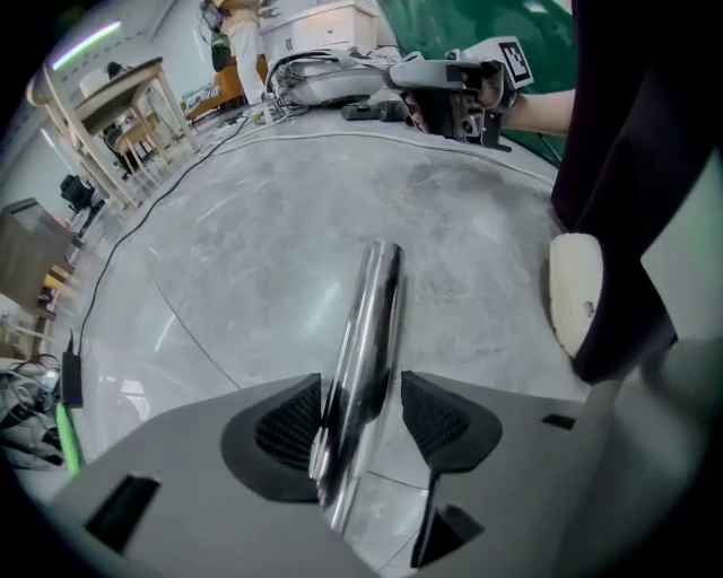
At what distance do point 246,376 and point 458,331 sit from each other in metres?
0.17

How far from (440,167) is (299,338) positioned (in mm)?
310

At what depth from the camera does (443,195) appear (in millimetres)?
193

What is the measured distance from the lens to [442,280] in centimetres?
14.2

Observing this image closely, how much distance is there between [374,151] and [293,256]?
242 millimetres

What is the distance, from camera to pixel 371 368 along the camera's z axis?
0.10 metres

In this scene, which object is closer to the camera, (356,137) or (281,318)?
(281,318)

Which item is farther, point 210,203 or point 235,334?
point 210,203

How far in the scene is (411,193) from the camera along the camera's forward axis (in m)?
0.19

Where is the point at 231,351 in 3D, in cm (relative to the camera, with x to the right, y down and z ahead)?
(-10.8, 5.1, 11.7)

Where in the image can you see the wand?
(368, 340)

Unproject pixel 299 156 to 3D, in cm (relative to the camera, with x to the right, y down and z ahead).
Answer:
(-10.8, -23.7, 24.7)

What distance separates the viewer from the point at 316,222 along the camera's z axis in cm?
17.2

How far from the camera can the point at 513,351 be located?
0.11 meters

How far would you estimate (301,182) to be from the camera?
8.17 inches

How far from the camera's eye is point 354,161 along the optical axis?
0.750ft

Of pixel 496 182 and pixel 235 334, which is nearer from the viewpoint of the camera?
pixel 235 334

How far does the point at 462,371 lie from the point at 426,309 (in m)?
0.06
